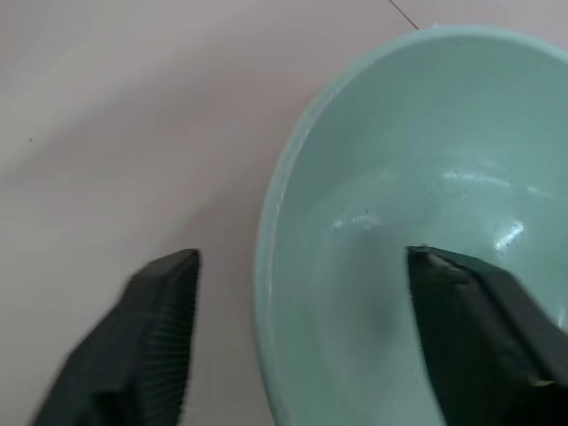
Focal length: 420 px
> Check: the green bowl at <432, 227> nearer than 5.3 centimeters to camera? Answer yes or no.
No.
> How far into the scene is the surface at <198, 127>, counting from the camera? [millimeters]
136 millimeters.
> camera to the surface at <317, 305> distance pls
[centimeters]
12 centimeters.
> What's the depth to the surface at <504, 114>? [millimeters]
124 millimeters.
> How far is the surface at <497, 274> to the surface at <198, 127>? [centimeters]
10 centimeters.
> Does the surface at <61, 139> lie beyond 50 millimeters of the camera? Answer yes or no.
Yes.
